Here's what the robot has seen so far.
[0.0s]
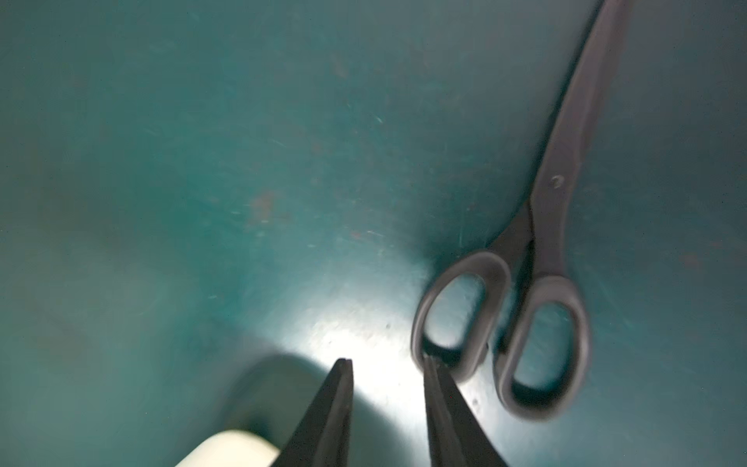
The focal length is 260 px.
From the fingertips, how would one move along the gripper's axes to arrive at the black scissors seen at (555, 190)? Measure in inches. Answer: 2.9 right, 2.0 up and 1.9 forward
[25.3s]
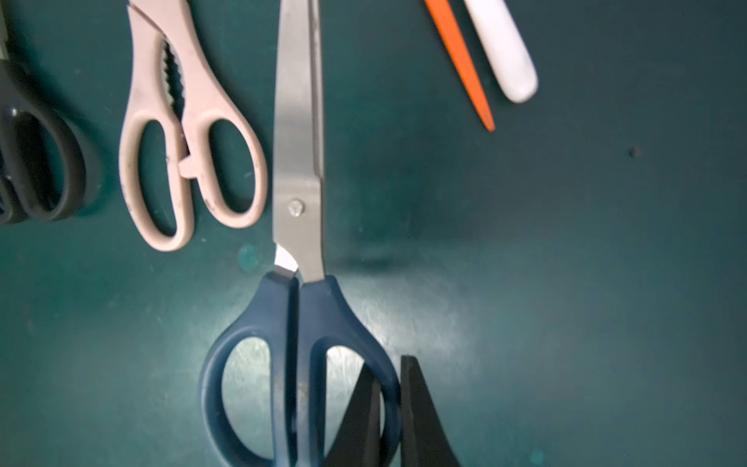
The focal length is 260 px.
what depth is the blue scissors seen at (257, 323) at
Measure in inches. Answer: 3.3
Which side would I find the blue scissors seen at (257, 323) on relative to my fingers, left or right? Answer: left
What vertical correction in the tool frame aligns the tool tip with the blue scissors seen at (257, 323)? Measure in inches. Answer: 1.0 up
